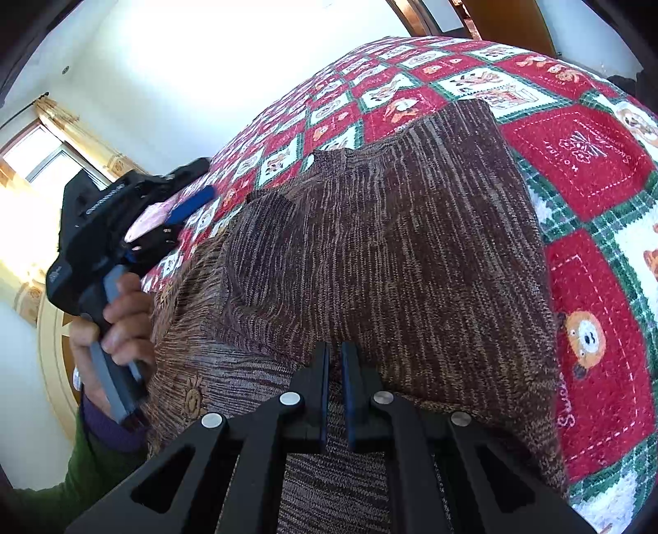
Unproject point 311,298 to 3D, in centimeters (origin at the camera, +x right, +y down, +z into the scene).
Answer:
(-1.2, 0.9, 14.7)

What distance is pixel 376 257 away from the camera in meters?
0.130

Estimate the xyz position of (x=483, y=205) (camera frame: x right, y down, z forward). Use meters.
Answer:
(0.069, -0.035, 0.096)

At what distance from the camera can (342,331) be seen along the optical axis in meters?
0.123

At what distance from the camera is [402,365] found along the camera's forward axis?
9.5 centimetres

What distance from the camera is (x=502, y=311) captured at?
0.074 metres

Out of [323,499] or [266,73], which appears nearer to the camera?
[323,499]

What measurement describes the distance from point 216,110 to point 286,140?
6.746ft

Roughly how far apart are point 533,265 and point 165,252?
0.924ft

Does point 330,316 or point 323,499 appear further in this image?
point 330,316

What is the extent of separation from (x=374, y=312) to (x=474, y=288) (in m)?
0.048

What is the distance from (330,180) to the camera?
0.196 metres

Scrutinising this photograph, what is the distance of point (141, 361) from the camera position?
0.492ft

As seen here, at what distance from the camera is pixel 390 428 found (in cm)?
6.4

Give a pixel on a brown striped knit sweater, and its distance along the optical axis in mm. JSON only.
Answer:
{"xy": [411, 247], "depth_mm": 116}

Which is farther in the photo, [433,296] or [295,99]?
[295,99]

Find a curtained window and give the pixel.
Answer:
[45,156]

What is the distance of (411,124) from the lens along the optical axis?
153 mm

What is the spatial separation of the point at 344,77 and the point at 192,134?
6.941 feet
